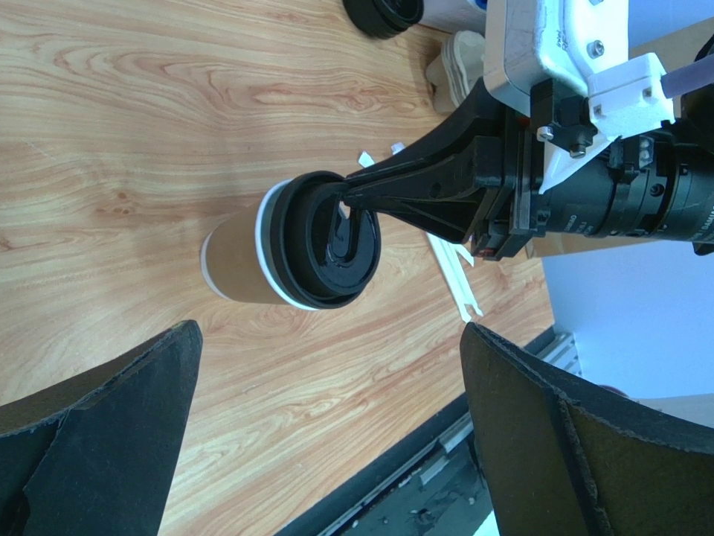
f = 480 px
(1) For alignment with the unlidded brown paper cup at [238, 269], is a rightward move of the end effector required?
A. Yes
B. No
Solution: B
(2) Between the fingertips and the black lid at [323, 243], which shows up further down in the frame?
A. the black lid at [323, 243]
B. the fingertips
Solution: B
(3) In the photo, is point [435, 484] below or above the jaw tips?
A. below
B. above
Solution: A
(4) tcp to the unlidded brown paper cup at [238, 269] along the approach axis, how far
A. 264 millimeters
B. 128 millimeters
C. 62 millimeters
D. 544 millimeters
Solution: B
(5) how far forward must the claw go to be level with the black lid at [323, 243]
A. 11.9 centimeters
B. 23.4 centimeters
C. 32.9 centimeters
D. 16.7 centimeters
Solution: A
